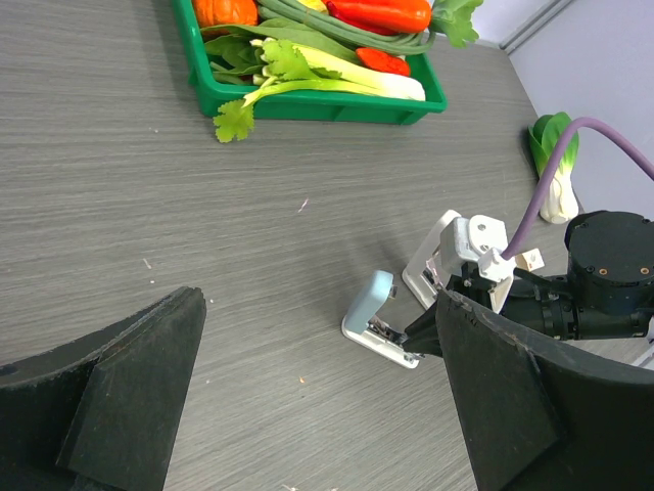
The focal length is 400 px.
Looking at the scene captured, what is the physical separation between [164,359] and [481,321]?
88 mm

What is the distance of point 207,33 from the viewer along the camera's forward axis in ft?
1.42

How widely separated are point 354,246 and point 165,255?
0.715ft

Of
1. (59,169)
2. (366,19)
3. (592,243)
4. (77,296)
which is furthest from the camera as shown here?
(366,19)

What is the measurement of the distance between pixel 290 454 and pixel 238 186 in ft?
0.90

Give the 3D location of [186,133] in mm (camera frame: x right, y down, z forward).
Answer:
(-152, -122, 429)

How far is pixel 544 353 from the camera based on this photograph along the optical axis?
3.36 inches

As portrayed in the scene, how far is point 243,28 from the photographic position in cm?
41.1

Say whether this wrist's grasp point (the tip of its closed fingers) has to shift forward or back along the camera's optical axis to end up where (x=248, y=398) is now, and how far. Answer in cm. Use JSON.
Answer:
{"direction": "forward", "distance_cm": 21.6}

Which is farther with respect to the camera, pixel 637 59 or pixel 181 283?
pixel 637 59

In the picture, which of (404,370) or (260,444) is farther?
(404,370)

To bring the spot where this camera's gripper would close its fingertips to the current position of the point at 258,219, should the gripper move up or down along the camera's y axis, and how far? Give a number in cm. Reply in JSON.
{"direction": "up", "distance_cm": 4.9}

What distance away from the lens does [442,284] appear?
1.732ft

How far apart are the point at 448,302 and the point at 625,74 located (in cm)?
92.3

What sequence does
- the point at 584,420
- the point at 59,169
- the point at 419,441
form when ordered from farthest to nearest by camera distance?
the point at 419,441 > the point at 59,169 > the point at 584,420

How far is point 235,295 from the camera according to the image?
0.39 metres

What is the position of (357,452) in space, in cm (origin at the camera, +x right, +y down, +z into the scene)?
(2.9, 20.5, 39.9)

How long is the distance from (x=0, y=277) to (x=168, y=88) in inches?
9.83

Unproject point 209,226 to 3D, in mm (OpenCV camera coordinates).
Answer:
(-119, -21, 406)

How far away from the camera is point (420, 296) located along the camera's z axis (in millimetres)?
502

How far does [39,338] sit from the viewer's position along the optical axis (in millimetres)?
304

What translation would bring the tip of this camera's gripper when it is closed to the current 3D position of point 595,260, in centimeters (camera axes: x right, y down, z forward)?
(18.7, -1.0, 12.3)

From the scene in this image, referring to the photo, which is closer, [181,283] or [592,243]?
[592,243]

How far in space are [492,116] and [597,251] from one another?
0.58 m

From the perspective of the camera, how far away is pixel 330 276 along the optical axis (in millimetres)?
458

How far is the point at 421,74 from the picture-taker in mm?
610

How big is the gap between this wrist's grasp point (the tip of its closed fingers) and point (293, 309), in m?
0.28
